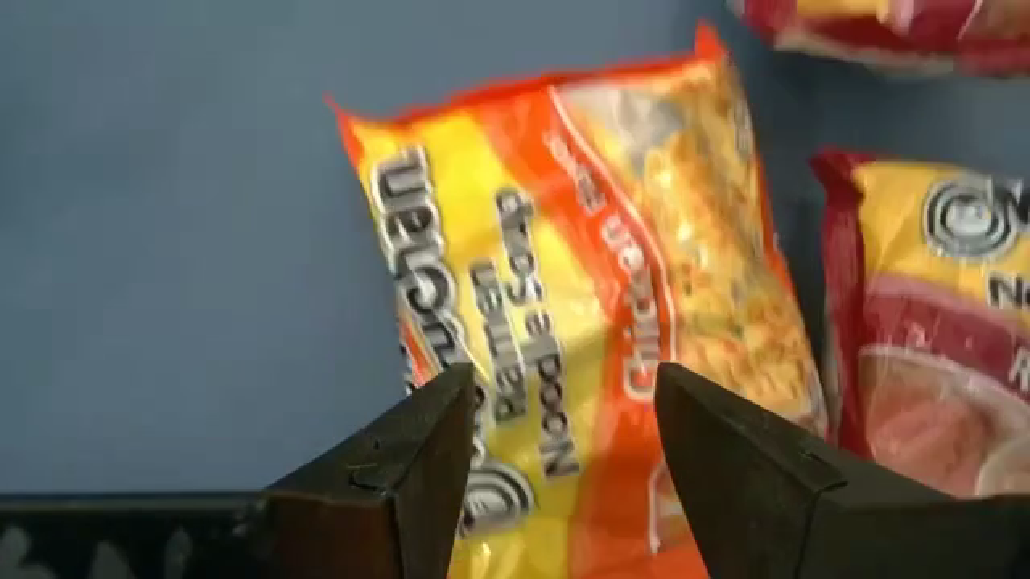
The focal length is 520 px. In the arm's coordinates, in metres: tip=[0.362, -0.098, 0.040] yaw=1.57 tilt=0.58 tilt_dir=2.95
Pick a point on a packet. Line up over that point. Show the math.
Packet: pixel (567, 193)
Where the gripper would land: (558, 387)
Offset right in the image ≈ 0.002 m
Offset up in the image ≈ 0.046 m
Image right, in the arm's axes = (cos(yaw), sin(yaw)) = (cos(1.57), sin(1.57)) = (0.001, 1.000)
Image up, in the arm's axes = (-sin(yaw), cos(yaw)) = (-1.000, 0.001)
Move = offset right * image right + offset up * image up = 0.002 * (0.001, 1.000) + 0.046 * (-1.000, 0.001) = (-0.046, 0.002) m
Target = tip + move = (0.362, -0.098) + (-0.046, 0.002) = (0.316, -0.096) m
Distance to move = sqrt((-0.046)^2 + 0.002^2) = 0.046 m
Lined up to begin with (within 0.02 m)? 0.046 >= 0.02, so no
